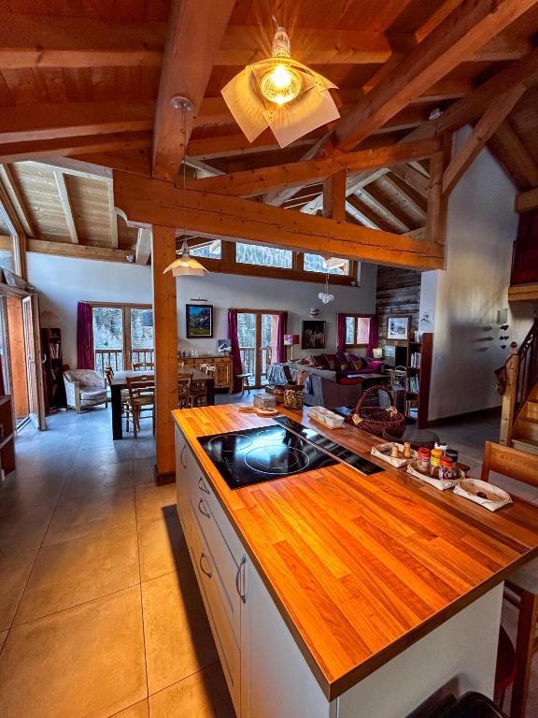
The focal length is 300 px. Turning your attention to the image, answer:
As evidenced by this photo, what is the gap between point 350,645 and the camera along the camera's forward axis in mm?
616

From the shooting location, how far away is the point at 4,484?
2.93m

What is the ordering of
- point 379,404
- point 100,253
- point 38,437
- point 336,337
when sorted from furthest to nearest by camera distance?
point 336,337 > point 100,253 > point 379,404 > point 38,437

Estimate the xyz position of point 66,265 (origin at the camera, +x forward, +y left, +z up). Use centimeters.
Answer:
(608, 403, 187)

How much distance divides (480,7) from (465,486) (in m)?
2.63

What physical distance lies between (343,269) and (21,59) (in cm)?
875

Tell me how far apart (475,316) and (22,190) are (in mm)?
7630

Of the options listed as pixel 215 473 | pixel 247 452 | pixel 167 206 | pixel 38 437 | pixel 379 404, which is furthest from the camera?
pixel 379 404

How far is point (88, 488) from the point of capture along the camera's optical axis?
2934 mm

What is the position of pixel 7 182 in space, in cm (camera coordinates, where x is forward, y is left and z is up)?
(433, 371, 250)

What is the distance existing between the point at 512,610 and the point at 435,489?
40.7 inches

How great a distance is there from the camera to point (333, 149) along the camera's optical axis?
11.3 feet

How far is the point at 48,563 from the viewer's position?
79.4 inches

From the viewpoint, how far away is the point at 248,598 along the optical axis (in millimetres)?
958

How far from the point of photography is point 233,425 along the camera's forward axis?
78.1 inches

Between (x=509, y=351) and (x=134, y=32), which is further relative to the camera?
(x=509, y=351)

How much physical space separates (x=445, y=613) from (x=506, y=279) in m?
6.67

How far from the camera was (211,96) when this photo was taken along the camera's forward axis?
2.39 metres

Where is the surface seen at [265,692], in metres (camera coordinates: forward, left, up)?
(0.86, 0.01, -0.94)

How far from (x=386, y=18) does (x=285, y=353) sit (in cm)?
676

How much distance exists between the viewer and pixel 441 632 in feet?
2.52

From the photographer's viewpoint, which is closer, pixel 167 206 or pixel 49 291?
pixel 167 206
